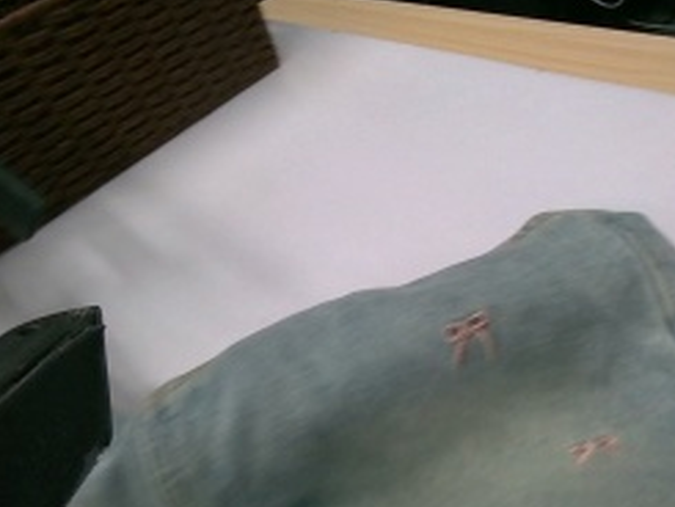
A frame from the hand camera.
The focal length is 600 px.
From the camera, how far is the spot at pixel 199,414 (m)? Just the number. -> 0.178
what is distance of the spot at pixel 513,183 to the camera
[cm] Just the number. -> 32.0
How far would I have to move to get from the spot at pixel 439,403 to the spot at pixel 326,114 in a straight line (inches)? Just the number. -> 11.0
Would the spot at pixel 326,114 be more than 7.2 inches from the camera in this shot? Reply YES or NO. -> YES
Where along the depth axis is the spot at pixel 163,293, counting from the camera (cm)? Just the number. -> 33.5
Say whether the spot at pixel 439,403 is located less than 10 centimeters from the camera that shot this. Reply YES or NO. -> NO
